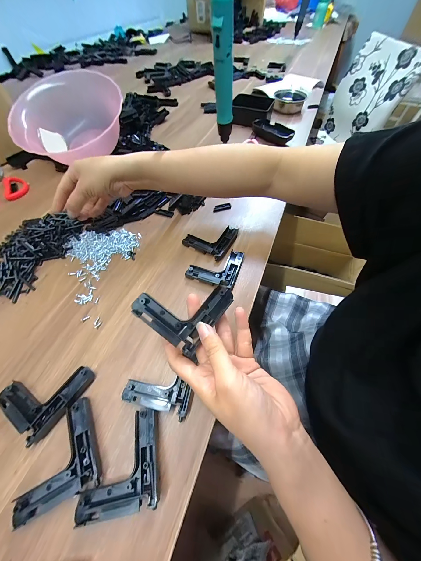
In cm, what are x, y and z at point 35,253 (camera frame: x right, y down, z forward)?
(-27.7, -4.2, 31.7)

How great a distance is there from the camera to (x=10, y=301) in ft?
0.95

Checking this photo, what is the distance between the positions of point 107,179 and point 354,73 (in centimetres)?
145.5

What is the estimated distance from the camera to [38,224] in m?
0.34

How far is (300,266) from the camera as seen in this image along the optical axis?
0.93 metres

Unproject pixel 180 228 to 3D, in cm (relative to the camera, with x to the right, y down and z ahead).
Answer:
(-5.5, -9.5, 36.5)

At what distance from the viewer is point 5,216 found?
388mm

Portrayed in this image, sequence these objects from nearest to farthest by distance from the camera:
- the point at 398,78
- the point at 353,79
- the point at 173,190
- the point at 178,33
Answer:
the point at 173,190 < the point at 398,78 < the point at 353,79 < the point at 178,33

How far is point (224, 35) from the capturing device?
0.30 meters

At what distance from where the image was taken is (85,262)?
1.057 ft

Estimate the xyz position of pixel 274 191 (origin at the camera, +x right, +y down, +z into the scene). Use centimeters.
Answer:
(9.5, -13.3, 29.9)

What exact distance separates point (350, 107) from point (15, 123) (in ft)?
4.62

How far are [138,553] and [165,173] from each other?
15.49 inches

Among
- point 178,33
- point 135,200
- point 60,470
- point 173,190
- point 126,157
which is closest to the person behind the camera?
point 60,470

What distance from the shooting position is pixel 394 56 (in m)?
0.85

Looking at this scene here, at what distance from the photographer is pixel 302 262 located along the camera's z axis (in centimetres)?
92.0

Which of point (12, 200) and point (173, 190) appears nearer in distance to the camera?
point (173, 190)

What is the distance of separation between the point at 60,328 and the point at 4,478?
147 mm

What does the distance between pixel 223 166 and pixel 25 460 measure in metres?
0.40

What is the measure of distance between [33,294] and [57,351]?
10.4cm

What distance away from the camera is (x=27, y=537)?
174 millimetres

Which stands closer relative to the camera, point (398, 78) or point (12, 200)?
point (12, 200)
